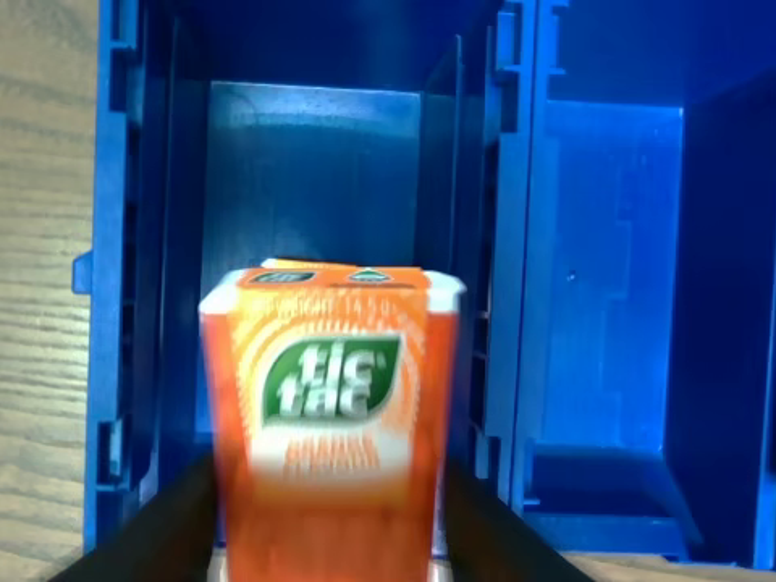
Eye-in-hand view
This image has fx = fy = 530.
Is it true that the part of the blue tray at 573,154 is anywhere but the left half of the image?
yes
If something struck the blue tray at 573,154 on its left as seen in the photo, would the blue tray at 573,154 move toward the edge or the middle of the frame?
the edge
